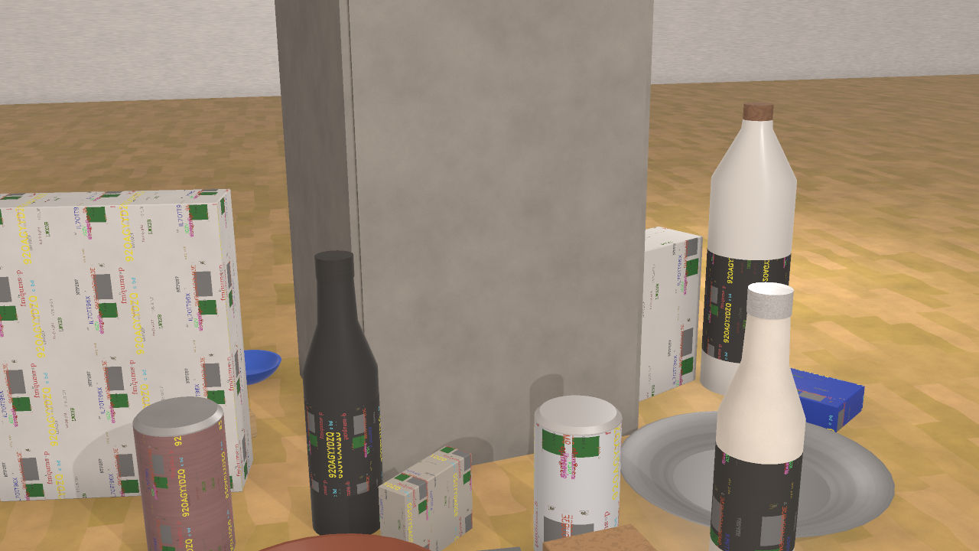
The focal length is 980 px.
Input: Estimate the camera's range to the can seen at 184,475. Report lengths in millimetres. Use a full sentence.
Output: Seen from the camera, the can seen at 184,475 lies at a depth of 721 mm.
Input: Estimate the camera's range to the bottle seen at 744,239. Report lengths in millimetres. Use a full sentence.
Output: Seen from the camera, the bottle seen at 744,239 lies at a depth of 1010 mm.
Input: Estimate the camera's range to the spot at 47,495. Report lengths in millimetres. Use a full sentence.
Output: Seen from the camera, the spot at 47,495 lies at a depth of 857 mm.
Input: Estimate the camera's range to the spot at 281,342. Report lengths in millimetres. Use a full sentence.
Output: Seen from the camera, the spot at 281,342 lies at a depth of 1239 mm.
